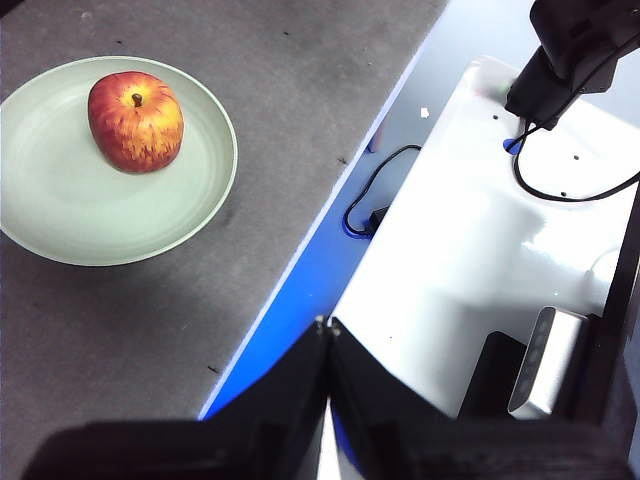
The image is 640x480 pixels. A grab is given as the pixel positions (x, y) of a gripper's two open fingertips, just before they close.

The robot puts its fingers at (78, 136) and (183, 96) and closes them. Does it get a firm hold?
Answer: Yes

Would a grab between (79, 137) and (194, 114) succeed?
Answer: Yes

